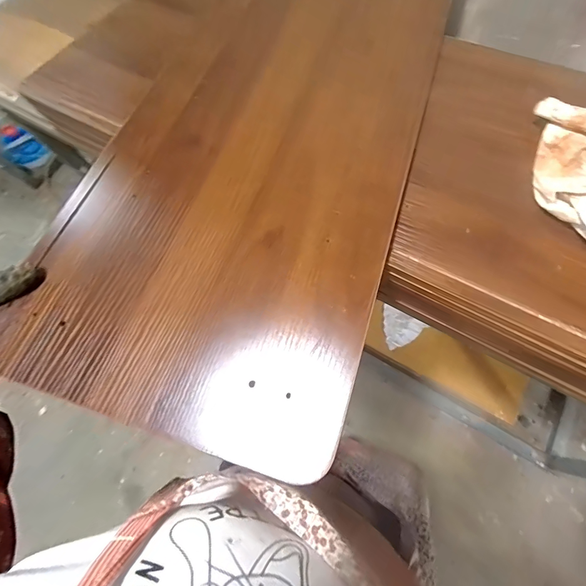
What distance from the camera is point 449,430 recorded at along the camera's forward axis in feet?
3.777

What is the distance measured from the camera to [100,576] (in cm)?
21.7

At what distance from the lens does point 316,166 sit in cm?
37.6

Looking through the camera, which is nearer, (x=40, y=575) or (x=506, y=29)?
(x=40, y=575)

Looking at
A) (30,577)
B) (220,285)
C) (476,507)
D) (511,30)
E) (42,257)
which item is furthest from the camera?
(476,507)

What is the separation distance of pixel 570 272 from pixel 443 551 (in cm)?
109.8

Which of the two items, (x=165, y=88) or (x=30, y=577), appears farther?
(x=165, y=88)

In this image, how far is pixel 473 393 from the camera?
3.757 ft

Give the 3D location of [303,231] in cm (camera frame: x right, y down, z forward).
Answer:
(1.2, -6.4, 35.4)

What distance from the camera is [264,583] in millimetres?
232

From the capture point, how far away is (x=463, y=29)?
553mm

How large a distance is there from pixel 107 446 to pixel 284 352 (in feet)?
3.866

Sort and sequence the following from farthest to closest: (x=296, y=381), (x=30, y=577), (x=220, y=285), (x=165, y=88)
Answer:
(x=165, y=88), (x=220, y=285), (x=296, y=381), (x=30, y=577)

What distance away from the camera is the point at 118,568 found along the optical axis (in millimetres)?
223

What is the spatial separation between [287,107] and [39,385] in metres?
0.369

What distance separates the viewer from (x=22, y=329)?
1.205 feet

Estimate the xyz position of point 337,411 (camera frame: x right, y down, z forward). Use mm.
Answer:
(38, 91, 298)

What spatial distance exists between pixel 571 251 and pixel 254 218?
311 millimetres

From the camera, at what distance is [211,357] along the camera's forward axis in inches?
13.12

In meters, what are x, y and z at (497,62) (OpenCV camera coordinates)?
(0.275, -0.311, 0.419)

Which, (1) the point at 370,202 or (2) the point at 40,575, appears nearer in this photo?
(2) the point at 40,575

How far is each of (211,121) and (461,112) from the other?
310mm
